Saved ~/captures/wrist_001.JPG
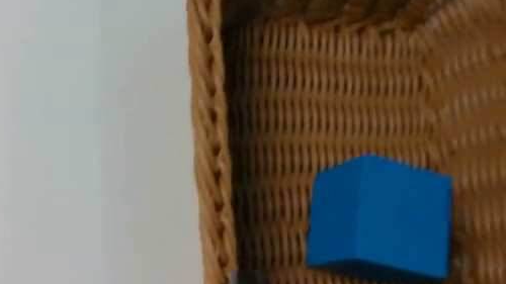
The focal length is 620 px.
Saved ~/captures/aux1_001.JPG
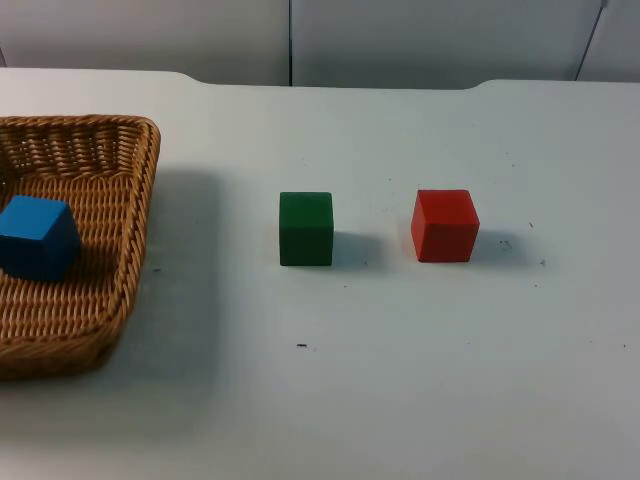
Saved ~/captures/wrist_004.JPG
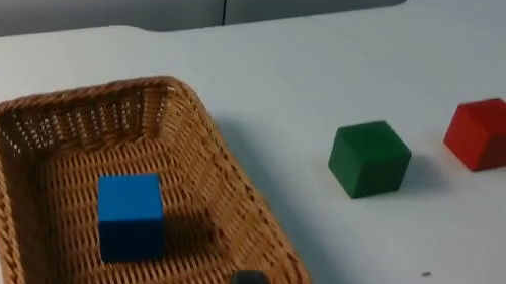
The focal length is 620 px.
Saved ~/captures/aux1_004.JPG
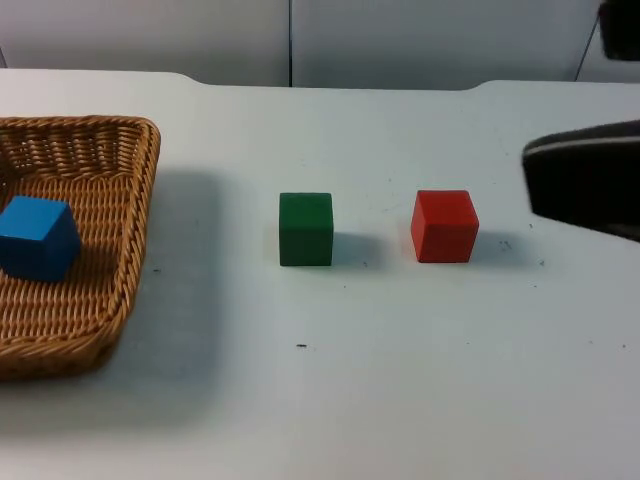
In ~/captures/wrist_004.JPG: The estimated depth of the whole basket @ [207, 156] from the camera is 54.1 cm.
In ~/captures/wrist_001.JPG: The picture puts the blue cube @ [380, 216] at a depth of 30.4 cm.
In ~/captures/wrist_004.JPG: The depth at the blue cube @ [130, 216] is 47.2 cm.
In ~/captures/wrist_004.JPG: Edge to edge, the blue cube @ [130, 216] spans 4.9 cm.
